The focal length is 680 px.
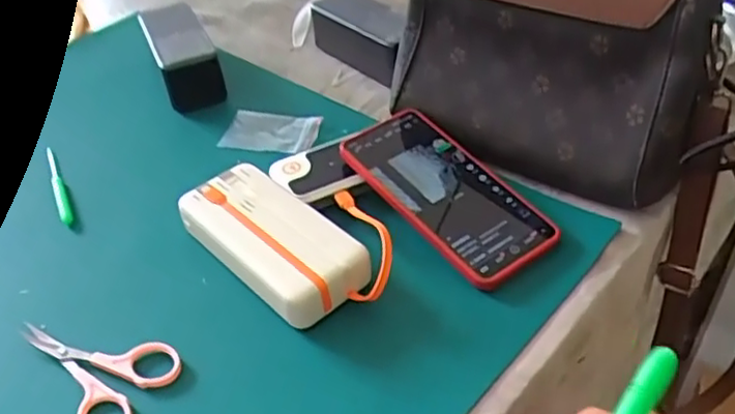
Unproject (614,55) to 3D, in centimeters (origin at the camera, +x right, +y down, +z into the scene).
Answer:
(16.4, -10.1, 45.4)

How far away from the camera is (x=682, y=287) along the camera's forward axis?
543 millimetres

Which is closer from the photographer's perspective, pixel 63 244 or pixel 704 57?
pixel 704 57

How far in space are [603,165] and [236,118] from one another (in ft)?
1.05

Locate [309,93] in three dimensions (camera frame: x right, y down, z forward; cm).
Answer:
(-5.4, -10.5, 63.6)

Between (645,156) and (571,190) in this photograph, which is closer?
(645,156)

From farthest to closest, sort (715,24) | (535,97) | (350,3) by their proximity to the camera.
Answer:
(350,3), (535,97), (715,24)

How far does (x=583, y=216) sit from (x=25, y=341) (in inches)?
15.15

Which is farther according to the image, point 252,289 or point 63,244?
point 63,244

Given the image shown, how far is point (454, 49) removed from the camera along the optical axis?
0.53 meters

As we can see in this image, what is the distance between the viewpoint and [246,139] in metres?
0.59

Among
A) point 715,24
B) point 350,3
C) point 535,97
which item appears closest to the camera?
point 715,24

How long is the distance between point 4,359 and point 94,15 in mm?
1472

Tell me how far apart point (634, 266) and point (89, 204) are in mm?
416

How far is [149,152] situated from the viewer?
1.943 ft

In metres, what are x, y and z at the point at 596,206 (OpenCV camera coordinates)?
(0.166, 0.000, 0.495)

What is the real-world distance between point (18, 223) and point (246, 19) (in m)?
0.36

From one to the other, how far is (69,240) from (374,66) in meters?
0.30

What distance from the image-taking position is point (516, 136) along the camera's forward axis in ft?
1.68

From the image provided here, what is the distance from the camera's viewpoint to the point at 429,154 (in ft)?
1.70

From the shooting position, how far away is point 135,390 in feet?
1.34

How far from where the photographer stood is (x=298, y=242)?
0.45 metres

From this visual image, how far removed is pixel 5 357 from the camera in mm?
428
